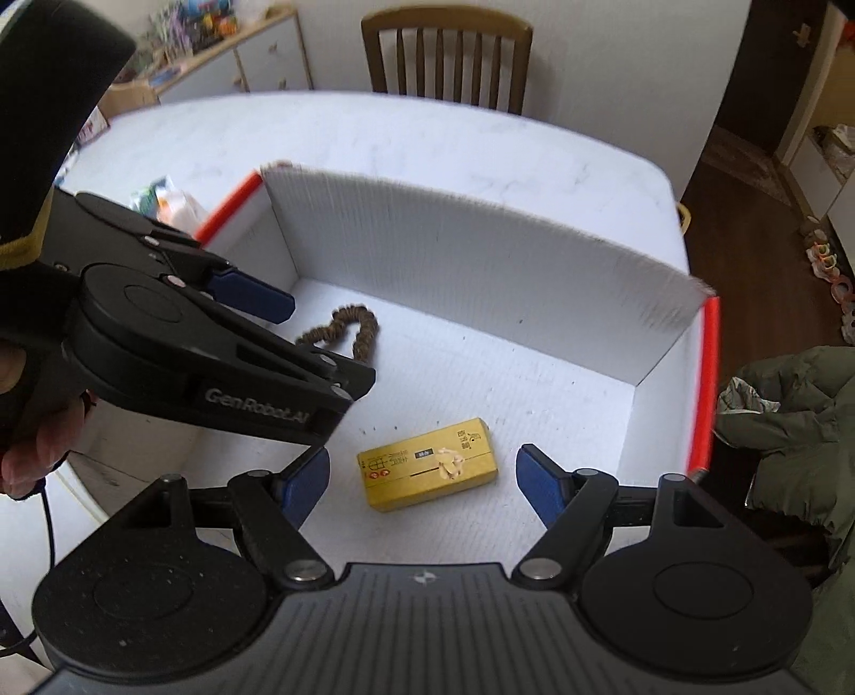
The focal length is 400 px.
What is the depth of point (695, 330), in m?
0.168
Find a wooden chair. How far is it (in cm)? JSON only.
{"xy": [446, 54], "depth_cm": 85.1}
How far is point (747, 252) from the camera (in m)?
1.287
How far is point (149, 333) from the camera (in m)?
0.072
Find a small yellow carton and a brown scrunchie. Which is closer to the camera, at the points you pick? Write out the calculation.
Small yellow carton: pixel (427, 471), depth ≈ 20.2 cm
Brown scrunchie: pixel (341, 331), depth ≈ 27.8 cm
Depths: 20.2 < 27.8
Closer: small yellow carton
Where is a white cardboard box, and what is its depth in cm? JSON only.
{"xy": [481, 256], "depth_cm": 21.9}
